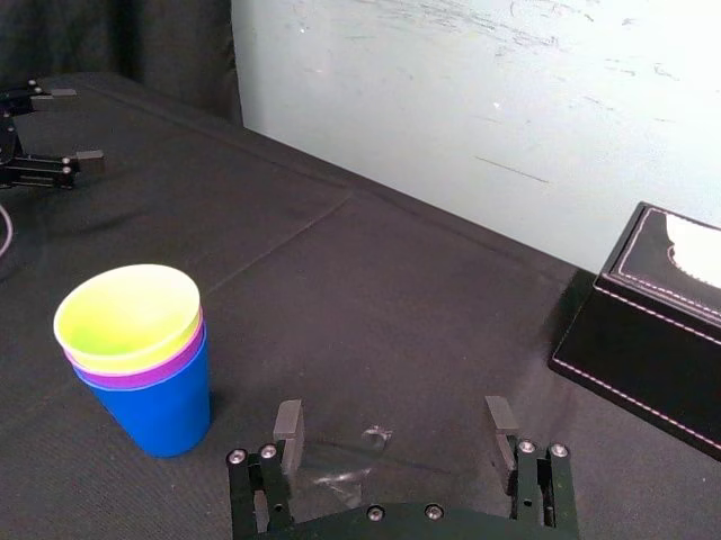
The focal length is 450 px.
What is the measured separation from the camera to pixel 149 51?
81.7cm

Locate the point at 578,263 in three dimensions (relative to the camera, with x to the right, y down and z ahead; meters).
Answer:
(0.342, -0.021, 0.708)

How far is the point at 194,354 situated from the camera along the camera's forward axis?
21.9cm

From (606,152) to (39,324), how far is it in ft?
2.201

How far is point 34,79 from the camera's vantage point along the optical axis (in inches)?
27.51

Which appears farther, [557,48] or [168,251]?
[557,48]

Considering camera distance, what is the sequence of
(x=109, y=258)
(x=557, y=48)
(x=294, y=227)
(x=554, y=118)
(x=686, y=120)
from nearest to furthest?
1. (x=109, y=258)
2. (x=294, y=227)
3. (x=686, y=120)
4. (x=557, y=48)
5. (x=554, y=118)

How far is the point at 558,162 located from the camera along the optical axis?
2.138ft

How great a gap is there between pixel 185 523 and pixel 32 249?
0.986ft

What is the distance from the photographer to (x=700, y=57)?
1.642 ft

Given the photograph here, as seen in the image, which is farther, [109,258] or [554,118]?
[554,118]

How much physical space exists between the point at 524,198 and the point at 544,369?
1.436 feet

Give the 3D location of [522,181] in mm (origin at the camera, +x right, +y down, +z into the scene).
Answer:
(248, -151, 698)

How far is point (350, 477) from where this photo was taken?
0.861ft

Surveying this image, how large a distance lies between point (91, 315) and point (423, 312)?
0.242m

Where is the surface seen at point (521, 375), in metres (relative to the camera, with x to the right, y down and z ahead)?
(0.117, 0.074, 0.332)

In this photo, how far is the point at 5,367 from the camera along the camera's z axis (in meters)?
0.299

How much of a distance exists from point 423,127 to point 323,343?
1.762ft

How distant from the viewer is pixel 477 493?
0.857 feet

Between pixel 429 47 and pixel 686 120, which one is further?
pixel 429 47

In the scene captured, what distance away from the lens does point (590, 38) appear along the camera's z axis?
55.4cm

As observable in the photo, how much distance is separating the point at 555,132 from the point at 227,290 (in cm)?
51.6

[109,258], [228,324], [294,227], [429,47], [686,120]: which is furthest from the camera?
[429,47]
